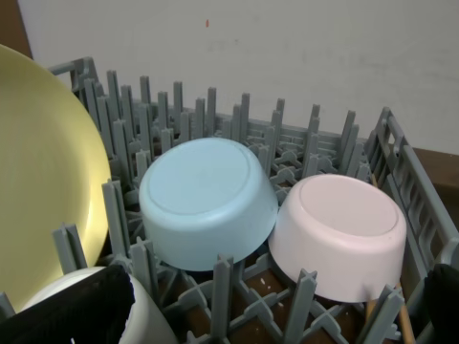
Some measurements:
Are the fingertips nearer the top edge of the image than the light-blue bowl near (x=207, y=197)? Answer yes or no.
no
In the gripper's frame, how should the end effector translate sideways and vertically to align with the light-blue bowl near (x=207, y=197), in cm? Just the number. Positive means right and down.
-4.9, 4.6
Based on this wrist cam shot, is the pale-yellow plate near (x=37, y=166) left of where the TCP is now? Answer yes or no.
yes
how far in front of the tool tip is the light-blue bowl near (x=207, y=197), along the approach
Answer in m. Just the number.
0.128
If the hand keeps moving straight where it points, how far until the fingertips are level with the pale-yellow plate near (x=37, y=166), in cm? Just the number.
13.7
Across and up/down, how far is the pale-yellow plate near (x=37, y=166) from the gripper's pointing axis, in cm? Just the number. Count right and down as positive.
-17.7, 2.5
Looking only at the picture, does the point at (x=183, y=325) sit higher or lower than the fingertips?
lower
